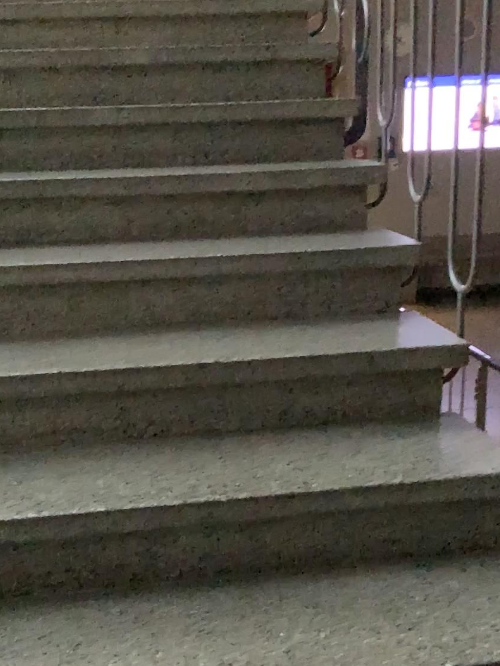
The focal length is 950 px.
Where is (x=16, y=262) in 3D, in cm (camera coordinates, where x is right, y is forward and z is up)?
(-52, 210, 16)

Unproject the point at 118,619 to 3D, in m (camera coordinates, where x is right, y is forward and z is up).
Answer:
(-0.21, 1.46, -0.45)

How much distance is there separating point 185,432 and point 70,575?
393mm

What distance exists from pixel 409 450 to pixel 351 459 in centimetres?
12

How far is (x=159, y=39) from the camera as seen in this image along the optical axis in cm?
291

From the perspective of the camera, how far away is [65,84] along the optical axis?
278 centimetres

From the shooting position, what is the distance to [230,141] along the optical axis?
2.68 metres

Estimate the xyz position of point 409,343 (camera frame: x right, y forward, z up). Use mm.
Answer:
(325, 1942, -21)

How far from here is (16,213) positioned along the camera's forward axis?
7.46ft

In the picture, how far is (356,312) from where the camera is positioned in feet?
6.99

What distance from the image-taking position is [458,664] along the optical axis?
52.2 inches

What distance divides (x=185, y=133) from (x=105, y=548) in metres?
1.45

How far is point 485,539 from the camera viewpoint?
165 cm

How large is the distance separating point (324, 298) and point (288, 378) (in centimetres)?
32

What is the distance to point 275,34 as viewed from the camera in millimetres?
2955

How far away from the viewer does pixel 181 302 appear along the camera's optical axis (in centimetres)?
207

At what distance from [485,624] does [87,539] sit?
25.1 inches
